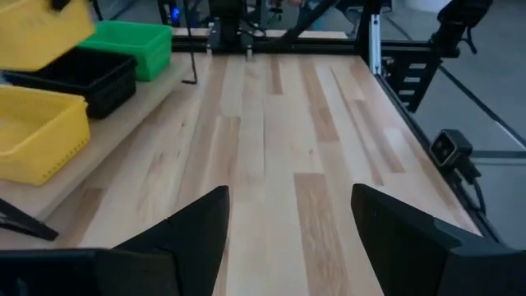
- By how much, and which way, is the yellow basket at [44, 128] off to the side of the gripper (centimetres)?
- My estimate is 25.4 centimetres left.
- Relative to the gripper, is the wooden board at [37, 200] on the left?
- yes
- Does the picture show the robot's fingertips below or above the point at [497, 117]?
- The robot's fingertips appear below the point at [497, 117] in the picture.
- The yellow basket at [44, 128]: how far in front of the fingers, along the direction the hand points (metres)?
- Around 0.184 metres forward.
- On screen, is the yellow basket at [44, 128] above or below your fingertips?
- In the picture, the yellow basket at [44, 128] is above the fingertips.
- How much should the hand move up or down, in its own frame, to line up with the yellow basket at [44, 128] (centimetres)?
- Move the gripper 2.1 centimetres down.
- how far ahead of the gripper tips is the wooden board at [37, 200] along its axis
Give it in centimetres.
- Estimated 16.2 centimetres.
